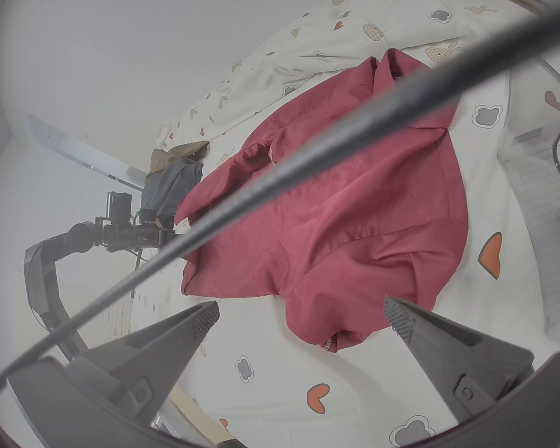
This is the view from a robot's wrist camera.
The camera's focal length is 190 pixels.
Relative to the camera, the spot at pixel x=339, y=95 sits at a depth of 26.8 cm.
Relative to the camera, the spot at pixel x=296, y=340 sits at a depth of 23.0 cm.
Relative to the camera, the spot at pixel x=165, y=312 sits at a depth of 54.0 cm.
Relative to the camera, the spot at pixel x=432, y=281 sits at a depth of 12.4 cm.
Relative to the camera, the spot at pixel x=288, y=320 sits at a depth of 17.5 cm.
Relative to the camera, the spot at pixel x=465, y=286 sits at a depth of 12.0 cm.
